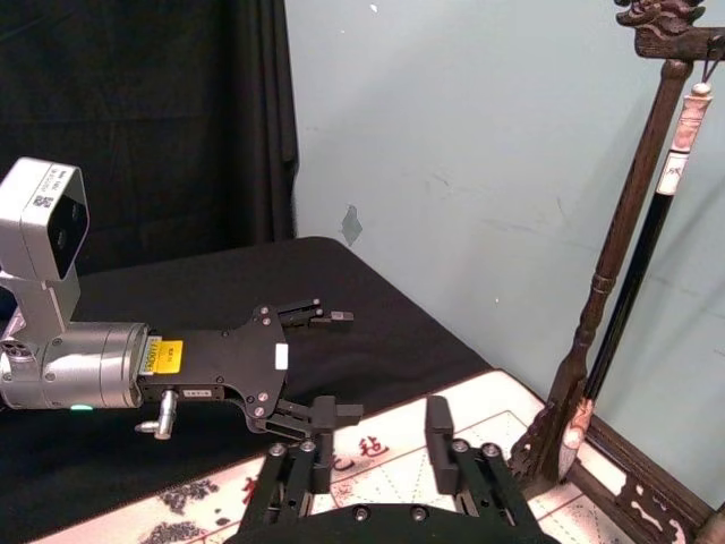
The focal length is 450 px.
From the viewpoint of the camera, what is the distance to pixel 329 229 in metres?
0.876

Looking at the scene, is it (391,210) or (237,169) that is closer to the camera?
(391,210)

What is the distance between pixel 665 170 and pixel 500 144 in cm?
25.9

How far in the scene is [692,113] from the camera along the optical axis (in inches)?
7.91

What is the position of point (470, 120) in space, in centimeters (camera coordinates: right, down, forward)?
(11.9, -16.9, 49.2)

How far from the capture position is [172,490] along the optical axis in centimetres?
37.0

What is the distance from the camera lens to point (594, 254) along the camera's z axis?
1.305 ft

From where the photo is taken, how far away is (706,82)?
197mm

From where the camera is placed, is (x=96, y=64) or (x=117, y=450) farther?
(x=96, y=64)

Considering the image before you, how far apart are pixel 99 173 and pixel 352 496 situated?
82.0 centimetres

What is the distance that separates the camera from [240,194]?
1.000 m

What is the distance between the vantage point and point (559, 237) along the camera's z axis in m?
0.424

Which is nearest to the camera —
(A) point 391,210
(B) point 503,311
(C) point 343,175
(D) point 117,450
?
(D) point 117,450

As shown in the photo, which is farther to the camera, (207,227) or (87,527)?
(207,227)

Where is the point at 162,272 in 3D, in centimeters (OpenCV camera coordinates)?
(-31.4, 0.0, 69.3)

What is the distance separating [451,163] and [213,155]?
2.088 feet

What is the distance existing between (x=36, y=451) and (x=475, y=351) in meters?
0.449

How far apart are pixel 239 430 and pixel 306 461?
1.023ft

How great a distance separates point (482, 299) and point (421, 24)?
34.1 centimetres

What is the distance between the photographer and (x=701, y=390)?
338mm

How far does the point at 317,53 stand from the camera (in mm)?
782

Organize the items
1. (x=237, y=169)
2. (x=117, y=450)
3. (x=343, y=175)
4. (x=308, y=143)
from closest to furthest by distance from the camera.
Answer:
(x=117, y=450) < (x=343, y=175) < (x=308, y=143) < (x=237, y=169)

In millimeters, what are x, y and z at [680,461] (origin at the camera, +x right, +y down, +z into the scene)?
(258, 155, 360)
